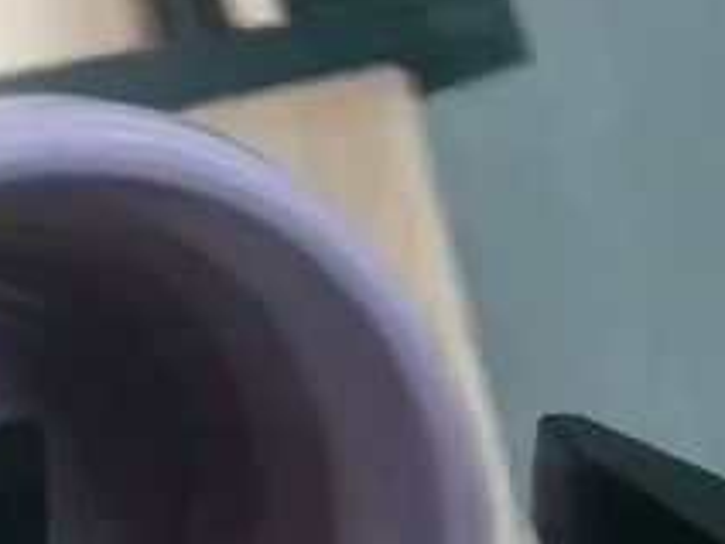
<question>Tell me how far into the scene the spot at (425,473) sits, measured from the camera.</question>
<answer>11.2 centimeters</answer>
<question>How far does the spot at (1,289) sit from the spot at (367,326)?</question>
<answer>5.2 centimeters</answer>
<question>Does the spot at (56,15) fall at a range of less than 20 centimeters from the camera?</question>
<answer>No</answer>
